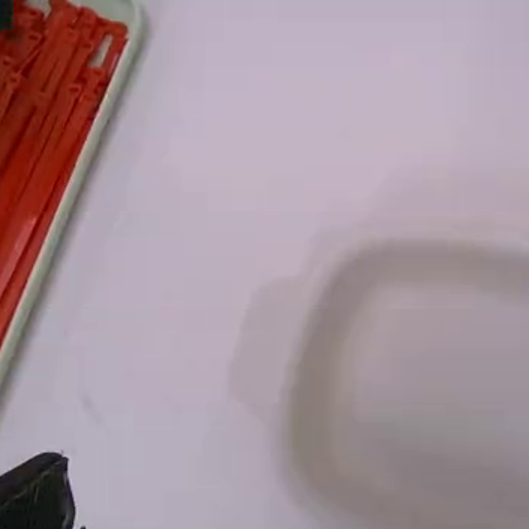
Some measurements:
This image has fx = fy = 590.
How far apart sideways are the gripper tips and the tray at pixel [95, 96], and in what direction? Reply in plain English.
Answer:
15.5cm left, approximately.
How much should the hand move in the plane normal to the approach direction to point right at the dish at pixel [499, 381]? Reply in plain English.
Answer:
You'd move 7.1cm right and 10.3cm down.
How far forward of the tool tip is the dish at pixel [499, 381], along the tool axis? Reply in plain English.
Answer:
Something like 16.5cm.
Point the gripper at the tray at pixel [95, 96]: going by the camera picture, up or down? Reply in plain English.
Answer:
I'd say up.
